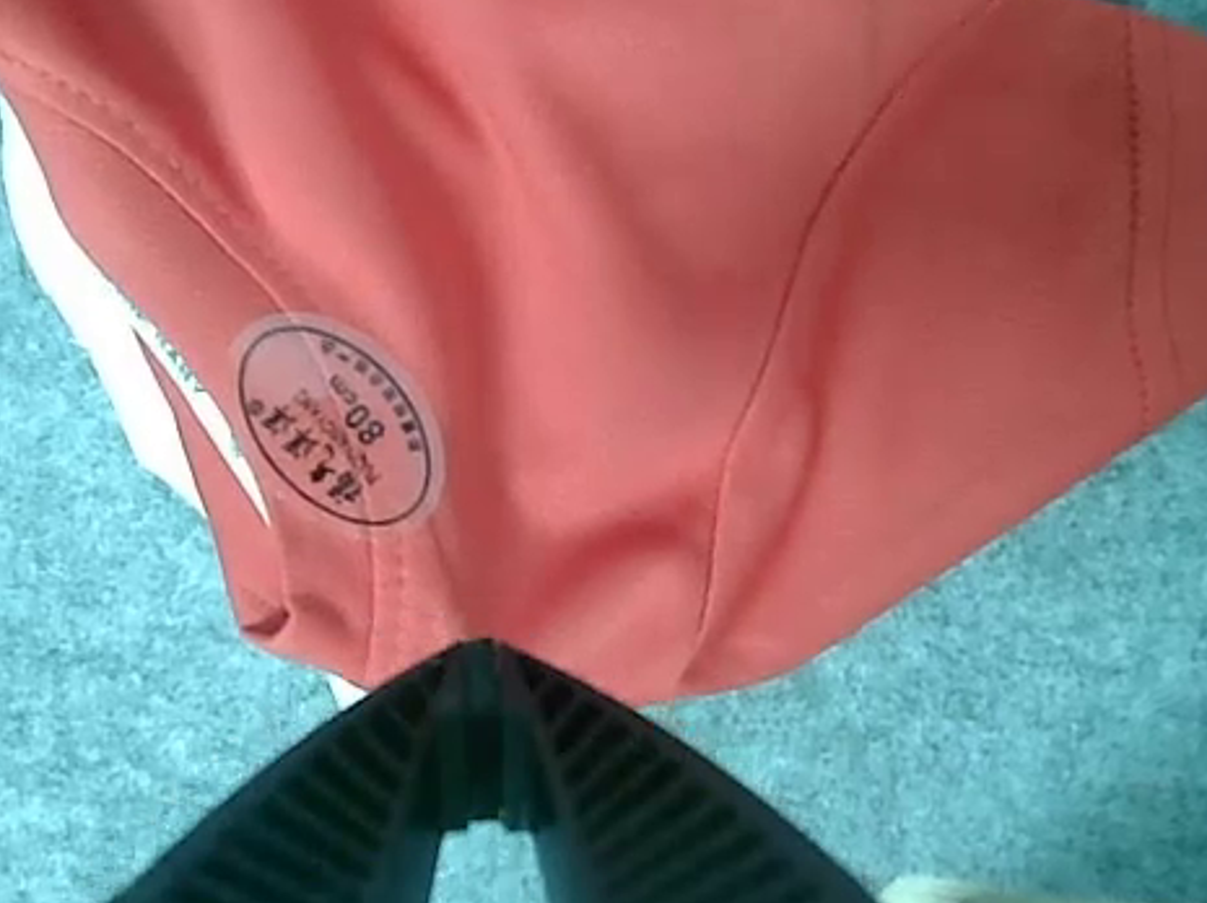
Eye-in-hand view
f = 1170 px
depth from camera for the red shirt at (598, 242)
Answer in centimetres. Somewhere near 18.1 centimetres.
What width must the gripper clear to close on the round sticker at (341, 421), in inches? I'd estimate 0.9 inches.
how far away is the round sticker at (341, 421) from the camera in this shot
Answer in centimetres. I'd say 17.1 centimetres.
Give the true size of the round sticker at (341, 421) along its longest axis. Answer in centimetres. Looks like 3.6 centimetres.
